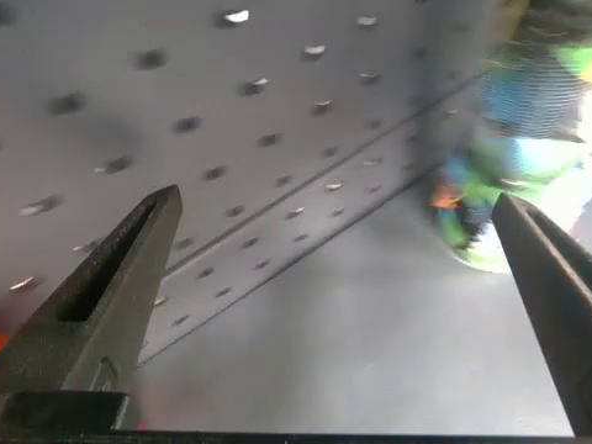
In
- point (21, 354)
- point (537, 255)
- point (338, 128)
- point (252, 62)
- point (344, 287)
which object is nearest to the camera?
point (21, 354)

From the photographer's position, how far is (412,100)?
0.182 metres

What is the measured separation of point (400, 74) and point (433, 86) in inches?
1.04

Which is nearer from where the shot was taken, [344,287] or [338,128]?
[338,128]

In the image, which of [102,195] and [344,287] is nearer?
[102,195]

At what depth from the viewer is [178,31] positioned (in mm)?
106

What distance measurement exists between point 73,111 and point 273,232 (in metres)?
0.104

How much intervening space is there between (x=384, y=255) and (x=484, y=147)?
8.3 cm

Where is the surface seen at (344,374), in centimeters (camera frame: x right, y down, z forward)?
(2.3, 7.3, 19.2)

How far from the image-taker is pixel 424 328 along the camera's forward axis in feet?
0.655

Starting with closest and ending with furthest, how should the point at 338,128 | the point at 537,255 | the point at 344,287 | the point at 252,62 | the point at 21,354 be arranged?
the point at 21,354
the point at 537,255
the point at 252,62
the point at 338,128
the point at 344,287

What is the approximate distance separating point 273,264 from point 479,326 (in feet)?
0.352

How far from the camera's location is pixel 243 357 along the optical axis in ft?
0.664

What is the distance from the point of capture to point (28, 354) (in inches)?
2.76

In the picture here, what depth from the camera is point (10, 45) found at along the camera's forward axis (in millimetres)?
88

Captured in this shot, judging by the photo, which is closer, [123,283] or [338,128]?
[123,283]

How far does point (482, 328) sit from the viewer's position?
0.644 ft

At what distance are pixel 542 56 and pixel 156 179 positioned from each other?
0.126m

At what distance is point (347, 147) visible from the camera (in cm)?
17.9

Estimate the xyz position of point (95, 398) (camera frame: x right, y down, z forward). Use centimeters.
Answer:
(-3.2, 2.8, 6.4)

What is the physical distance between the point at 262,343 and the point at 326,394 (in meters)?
0.040

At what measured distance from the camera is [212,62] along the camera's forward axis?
0.117 metres

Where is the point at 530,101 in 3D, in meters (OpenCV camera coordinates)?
(0.078, -0.040, 0.132)
